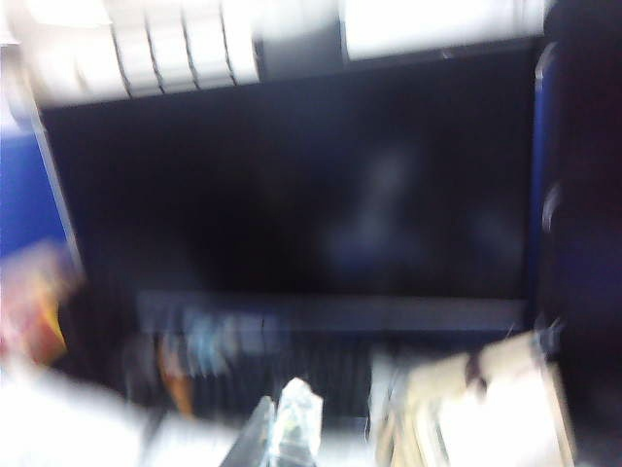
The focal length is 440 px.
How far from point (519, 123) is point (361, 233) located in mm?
224

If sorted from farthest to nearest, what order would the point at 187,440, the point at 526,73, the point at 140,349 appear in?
the point at 140,349 > the point at 187,440 > the point at 526,73

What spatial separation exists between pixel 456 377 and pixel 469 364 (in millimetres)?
21

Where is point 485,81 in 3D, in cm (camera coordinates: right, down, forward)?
(18.6, -16.6, 48.9)

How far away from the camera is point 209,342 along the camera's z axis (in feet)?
2.387

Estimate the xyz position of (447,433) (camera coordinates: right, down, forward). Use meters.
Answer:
(0.135, 0.208, 0.459)

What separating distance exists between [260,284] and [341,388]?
18.0cm

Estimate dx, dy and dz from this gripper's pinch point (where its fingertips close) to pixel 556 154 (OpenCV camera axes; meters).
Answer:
(0.260, -0.118, 0.369)

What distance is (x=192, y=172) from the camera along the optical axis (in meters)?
0.586

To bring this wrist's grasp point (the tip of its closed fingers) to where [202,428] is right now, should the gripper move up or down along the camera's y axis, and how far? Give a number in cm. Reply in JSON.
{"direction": "down", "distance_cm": 22.4}

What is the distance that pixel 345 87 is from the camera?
518 mm

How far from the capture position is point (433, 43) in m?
0.493

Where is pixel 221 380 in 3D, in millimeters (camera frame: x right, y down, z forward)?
(-139, 216, 644)

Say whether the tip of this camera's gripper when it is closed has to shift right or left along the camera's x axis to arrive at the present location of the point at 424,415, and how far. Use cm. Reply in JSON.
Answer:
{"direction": "right", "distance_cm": 11.9}

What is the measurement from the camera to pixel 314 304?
627 millimetres

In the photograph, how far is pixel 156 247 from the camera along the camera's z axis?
25.11 inches

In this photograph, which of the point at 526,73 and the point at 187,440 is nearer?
the point at 526,73

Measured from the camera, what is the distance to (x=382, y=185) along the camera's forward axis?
54.8cm

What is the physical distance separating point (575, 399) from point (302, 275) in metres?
0.378

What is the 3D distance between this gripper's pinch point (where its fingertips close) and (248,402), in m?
0.547

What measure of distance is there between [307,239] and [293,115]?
162 mm

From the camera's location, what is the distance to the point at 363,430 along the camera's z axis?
56.3 cm

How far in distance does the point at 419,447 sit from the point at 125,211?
479 mm

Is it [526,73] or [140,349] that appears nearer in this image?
[526,73]

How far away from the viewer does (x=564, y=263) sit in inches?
19.44

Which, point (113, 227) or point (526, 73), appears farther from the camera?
point (113, 227)

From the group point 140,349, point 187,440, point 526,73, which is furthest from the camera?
point 140,349
